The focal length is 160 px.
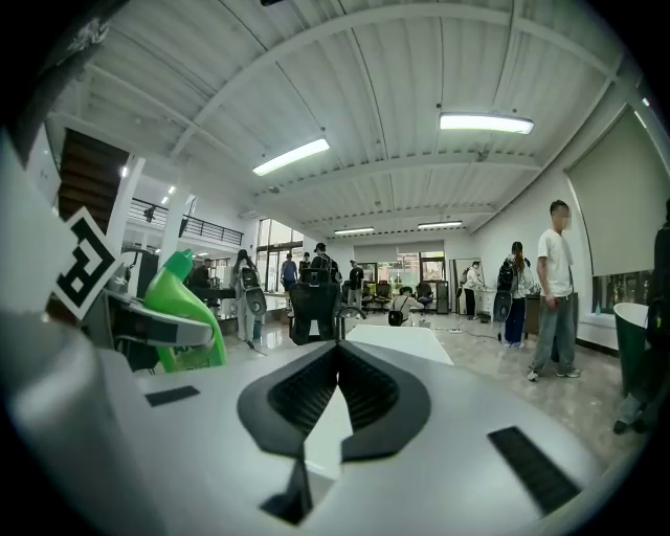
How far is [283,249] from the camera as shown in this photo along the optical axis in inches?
219.55

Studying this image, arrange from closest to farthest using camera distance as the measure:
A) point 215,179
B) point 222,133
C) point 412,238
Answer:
1. point 222,133
2. point 215,179
3. point 412,238

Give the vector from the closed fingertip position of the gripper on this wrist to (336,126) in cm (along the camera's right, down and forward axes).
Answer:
(2.1, -177.4, 151.5)

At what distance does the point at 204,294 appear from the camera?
1.97m

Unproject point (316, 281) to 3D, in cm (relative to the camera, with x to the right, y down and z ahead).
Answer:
(-18.4, 17.6, 153.4)

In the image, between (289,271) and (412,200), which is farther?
(289,271)

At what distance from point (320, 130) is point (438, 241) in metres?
4.52

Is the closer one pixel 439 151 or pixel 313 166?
pixel 439 151

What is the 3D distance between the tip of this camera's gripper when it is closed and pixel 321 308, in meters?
1.50

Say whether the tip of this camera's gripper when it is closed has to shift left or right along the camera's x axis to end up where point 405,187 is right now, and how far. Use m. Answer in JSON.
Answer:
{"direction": "right", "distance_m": 1.422}

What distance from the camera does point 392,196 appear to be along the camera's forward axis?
321.8 cm

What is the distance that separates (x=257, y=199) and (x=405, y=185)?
125.22 inches

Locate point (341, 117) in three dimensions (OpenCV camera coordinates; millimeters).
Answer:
(76, -1740, 1498)

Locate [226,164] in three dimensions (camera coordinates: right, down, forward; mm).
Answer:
(-1857, -1679, 2131)

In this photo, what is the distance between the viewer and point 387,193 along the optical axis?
10.209 feet

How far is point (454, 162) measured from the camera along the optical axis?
1.73 meters

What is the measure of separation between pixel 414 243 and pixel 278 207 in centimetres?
412.1

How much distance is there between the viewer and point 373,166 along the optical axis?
223.5 centimetres

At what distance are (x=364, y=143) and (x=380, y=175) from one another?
0.79m

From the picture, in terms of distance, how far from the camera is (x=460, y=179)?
231.3 cm

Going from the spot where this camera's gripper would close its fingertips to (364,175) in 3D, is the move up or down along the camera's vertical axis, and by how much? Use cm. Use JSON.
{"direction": "up", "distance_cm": 145.1}

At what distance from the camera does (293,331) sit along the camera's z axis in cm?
158.0

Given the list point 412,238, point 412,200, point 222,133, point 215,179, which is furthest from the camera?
point 412,238

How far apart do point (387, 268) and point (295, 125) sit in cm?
439.7

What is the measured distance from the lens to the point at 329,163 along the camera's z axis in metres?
2.34

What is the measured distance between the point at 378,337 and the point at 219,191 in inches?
139.49
